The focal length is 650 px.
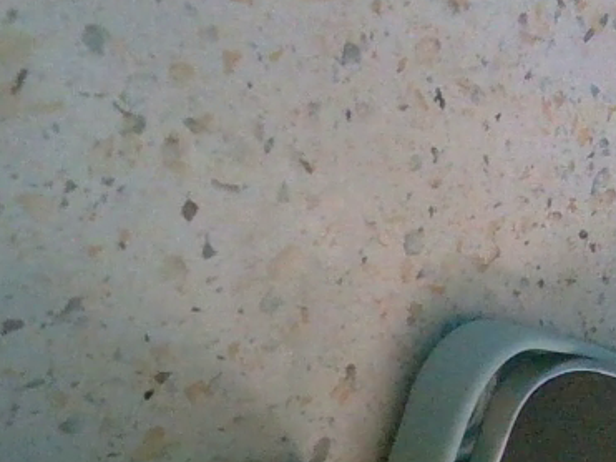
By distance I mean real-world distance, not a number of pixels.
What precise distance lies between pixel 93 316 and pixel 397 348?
0.047 m

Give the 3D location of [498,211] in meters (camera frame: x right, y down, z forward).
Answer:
(0.031, -0.003, 0.105)

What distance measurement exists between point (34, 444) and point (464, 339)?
0.061 m

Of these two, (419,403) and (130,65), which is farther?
(419,403)

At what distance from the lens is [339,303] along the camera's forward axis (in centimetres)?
8.9

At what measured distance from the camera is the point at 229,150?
7.5cm

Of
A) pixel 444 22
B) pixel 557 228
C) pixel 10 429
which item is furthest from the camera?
pixel 557 228

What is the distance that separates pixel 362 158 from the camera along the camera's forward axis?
0.087 meters

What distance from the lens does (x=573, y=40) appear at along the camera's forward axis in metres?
0.109

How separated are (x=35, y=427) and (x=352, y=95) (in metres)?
0.054

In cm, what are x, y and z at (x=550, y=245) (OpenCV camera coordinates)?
(4.3, 0.3, 11.5)

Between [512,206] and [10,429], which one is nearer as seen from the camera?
[10,429]

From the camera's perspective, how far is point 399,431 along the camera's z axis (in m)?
0.096

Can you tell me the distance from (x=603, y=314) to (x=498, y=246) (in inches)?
1.59

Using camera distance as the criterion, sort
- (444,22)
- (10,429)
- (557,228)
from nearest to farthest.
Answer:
(10,429) → (444,22) → (557,228)

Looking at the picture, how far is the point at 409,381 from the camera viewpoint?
0.100m

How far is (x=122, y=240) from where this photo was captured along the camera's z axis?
0.069 metres

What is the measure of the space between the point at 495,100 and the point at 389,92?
22 mm

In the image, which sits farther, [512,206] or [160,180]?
[512,206]

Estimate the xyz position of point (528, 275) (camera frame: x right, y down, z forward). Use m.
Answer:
(0.039, 0.008, 0.113)

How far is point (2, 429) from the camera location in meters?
0.065

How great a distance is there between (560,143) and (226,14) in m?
0.066

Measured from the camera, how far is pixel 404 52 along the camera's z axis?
0.088 m
